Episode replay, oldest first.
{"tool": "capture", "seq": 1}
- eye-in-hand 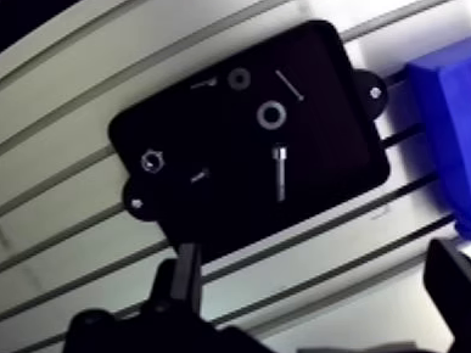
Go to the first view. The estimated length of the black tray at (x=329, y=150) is 22.6 cm.
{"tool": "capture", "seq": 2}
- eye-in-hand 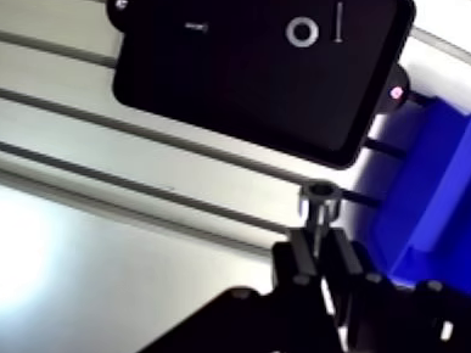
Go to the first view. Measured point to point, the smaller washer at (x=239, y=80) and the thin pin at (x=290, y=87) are 4.1 cm apart.
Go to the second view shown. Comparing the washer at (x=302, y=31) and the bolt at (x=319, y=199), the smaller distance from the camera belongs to the bolt.
